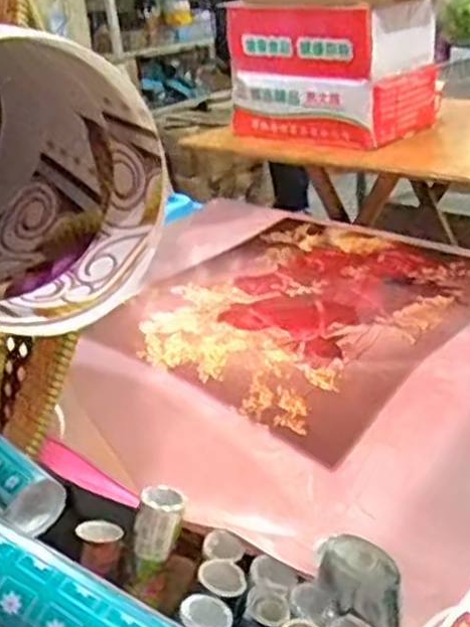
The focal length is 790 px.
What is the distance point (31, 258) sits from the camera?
43.7 cm

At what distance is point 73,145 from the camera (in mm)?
442

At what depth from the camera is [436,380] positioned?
3.537 ft

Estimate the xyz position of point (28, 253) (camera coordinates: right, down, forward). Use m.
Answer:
(-0.113, -0.033, 0.440)

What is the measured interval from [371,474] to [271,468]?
12.8 centimetres

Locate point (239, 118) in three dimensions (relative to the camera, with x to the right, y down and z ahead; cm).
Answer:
(1.0, -45.0, 183.0)

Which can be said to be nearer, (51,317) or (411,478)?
(51,317)

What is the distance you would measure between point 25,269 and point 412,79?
1.477 m

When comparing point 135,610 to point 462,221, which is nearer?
point 135,610

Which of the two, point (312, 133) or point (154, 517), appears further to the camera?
point (312, 133)

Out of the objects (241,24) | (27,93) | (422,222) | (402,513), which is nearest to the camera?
(27,93)

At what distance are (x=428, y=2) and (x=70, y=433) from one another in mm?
1169

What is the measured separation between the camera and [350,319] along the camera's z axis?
126.1 cm

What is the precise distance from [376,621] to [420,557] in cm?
22.4

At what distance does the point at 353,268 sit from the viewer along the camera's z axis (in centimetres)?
142.4

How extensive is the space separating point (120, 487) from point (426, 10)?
1206 mm

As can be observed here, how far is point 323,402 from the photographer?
3.514 ft

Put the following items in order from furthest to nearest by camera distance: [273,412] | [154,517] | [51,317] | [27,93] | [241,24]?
[241,24], [273,412], [154,517], [27,93], [51,317]

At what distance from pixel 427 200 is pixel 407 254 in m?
0.683

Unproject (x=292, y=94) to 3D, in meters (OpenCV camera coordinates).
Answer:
(0.124, -0.471, 1.699)

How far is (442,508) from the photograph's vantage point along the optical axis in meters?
0.966

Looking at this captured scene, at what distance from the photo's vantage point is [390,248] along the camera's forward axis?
4.821 ft

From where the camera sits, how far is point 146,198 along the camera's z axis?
1.359ft
